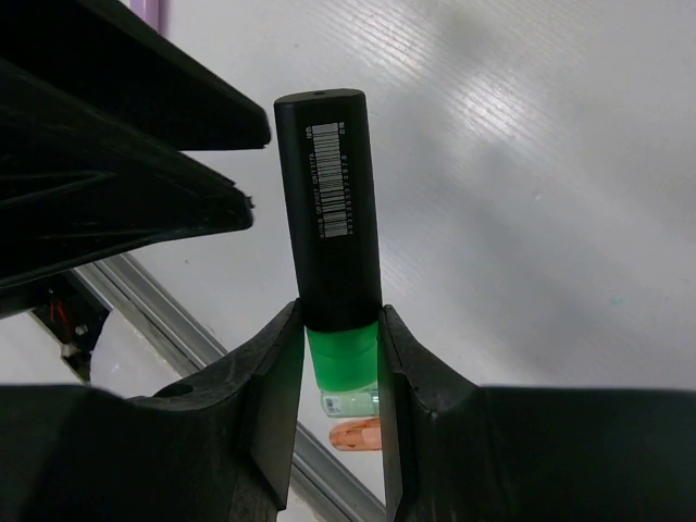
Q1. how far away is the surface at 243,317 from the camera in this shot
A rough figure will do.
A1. about 15 in

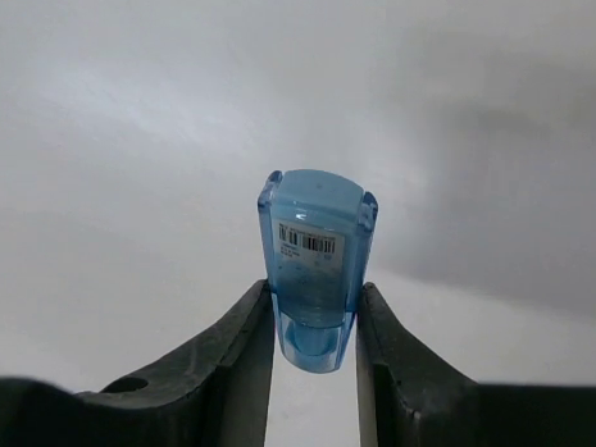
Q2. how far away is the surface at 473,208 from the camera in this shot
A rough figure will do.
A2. about 8 in

